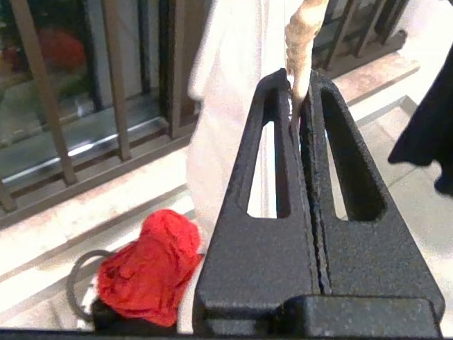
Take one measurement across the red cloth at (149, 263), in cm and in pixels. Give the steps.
True span ~ 21.3 cm
Endpoints: (128, 317), (171, 211)
Apparent span = sqrt((171 - 128)**2 + (317 - 211)**2) = 114 px
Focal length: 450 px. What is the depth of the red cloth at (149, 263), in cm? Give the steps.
Depth = focal length * true span / apparent span = 450 * 21.3 / 114 = 84.1 cm
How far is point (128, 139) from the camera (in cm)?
105.1
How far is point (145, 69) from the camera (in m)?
0.980
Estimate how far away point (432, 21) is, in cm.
144.3
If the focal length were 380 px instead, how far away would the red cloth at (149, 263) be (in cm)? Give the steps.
Depth = focal length * true span / apparent span = 380 * 21.3 / 114 = 71.0 cm
